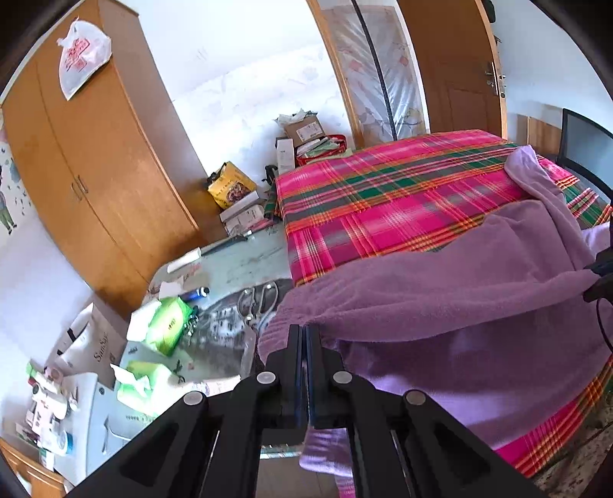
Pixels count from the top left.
1. how far is point (369, 358) from the pink plaid sheet seen at (383, 192) in real life
In centimeters, please.
30.7
2. I'd like to know the distance between point (269, 218) and point (444, 389). In centimeters, please.
57.8
3. Now find how far point (304, 115) is from point (325, 337). In centimeters, please.
133.6
4. Distance of point (148, 275) relative to point (130, 224), in centimeters?
28.3
5. How far from the camera would you say the pink plaid sheet seen at (383, 192) is, in centimeters?
38.7
6. Find the depth of point (130, 224). In centimeters, please.
81.2
